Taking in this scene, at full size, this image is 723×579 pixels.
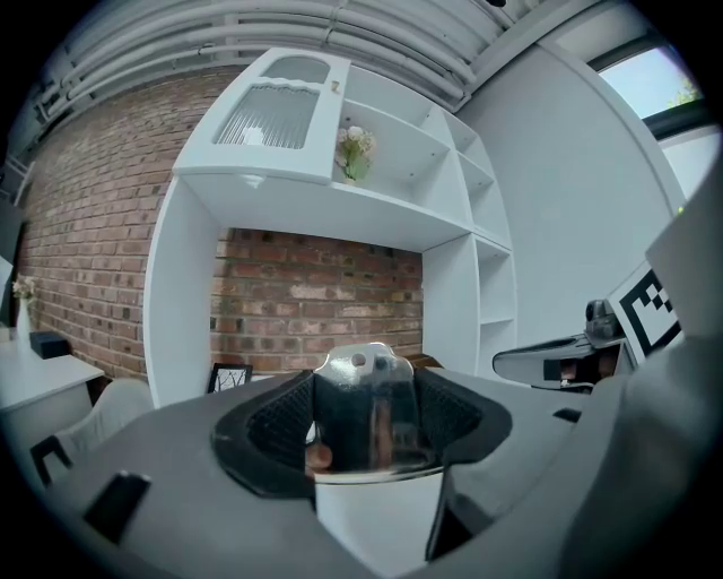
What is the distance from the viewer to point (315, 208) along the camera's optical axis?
13.93 inches

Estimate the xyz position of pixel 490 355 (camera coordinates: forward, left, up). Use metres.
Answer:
(0.576, -0.525, -0.276)

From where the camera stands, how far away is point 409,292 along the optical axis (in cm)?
70.0

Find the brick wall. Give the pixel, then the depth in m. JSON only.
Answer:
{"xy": [316, 305], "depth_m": 0.557}

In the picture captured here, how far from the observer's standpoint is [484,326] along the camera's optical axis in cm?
62.1

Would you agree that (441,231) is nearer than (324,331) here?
Yes

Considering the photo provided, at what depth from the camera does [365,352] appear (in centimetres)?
8.8

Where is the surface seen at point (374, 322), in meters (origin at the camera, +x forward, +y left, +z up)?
(0.630, -0.044, -0.130)

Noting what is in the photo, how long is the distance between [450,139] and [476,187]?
0.265 meters

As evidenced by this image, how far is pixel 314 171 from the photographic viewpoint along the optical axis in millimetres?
251

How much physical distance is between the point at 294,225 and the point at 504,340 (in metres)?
0.831

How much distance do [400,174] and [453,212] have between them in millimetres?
297

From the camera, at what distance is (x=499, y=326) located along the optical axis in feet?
1.829

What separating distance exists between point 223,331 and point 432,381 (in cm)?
60.1

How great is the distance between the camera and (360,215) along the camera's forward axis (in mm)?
386

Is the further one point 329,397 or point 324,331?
point 324,331

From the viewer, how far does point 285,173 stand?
0.241m

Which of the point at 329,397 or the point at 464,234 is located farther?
the point at 464,234
